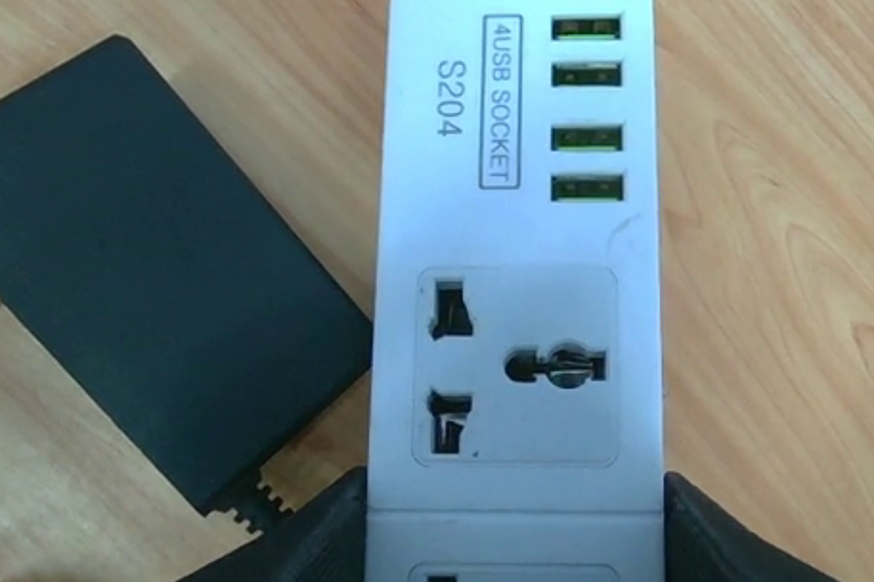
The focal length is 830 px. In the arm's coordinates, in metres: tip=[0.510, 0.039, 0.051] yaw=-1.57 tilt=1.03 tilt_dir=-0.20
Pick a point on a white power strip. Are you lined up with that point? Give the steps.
White power strip: pixel (515, 512)
Going straight down, the gripper lands at: (517, 490)
Gap right in the picture ≈ -0.007 m
Gap up in the picture ≈ -0.004 m
Picture right, in the arm's axes = (cos(yaw), sin(yaw)) = (cos(-1.57), sin(-1.57)) = (0.001, -1.000)
Picture up, in the arm's axes = (-sin(yaw), cos(yaw)) = (1.000, 0.001)
Move = gap right · picture right + gap up · picture up = -0.007 · (0.001, -1.000) + (-0.004) · (1.000, 0.001) = (-0.004, 0.007) m
Target = tip + move = (0.510, 0.039) + (-0.004, 0.007) = (0.506, 0.046) m
Distance to move = √((-0.004)² + 0.007²) = 0.008 m
Lined up (within 0.02 m)? 0.008 < 0.02, so yes
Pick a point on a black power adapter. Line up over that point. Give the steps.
Black power adapter: pixel (81, 192)
Going straight down, the gripper lands at: (517, 490)
Gap right in the picture ≈ -0.076 m
Gap up in the picture ≈ 0.046 m
Picture right, in the arm's axes = (cos(yaw), sin(yaw)) = (cos(-1.57), sin(-1.57)) = (0.001, -1.000)
Picture up, in the arm's axes = (-sin(yaw), cos(yaw)) = (1.000, 0.001)
Move = gap right · picture right + gap up · picture up = -0.076 · (0.001, -1.000) + 0.046 · (1.000, 0.001) = (0.046, 0.076) m
Target = tip + move = (0.510, 0.039) + (0.046, 0.076) = (0.556, 0.115) m
Distance to move = √(0.046² + 0.076²) = 0.089 m
Lined up already (within 0.02 m)? 0.089 ≥ 0.02, so no
